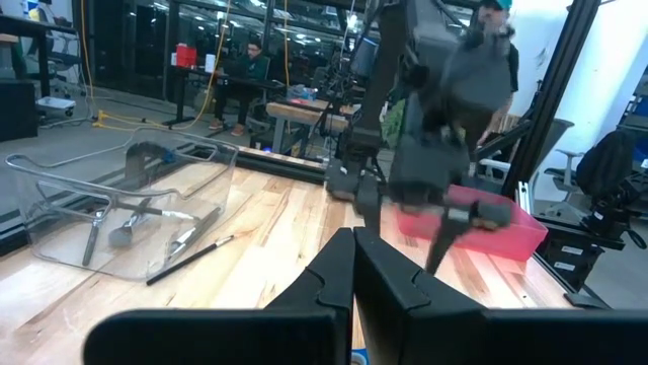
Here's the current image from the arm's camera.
**I want to know how far point (x=293, y=232) is from point (x=297, y=38).
(A) 12.59m
(B) 7.15m
(C) 4.06m
(D) 22.17m**
C

**How far is point (x=139, y=327) from me, looking through this camera?
(A) 0.02m
(B) 0.01m
(C) 0.03m
(D) 0.07m**
C

**Is point (x=148, y=281) nearer to the point the photo was taken from than point (x=244, y=32)?
(A) Yes
(B) No**
A

**Quick one: depth of point (x=228, y=73)?
(A) 4.14m
(B) 6.49m**
A

**Can you tell if point (x=293, y=232) is more than 0.8m away from the camera?
(A) Yes
(B) No**
B

**Say the depth of point (x=297, y=38).
(A) 6.72m
(B) 4.11m
(C) 10.99m**
B

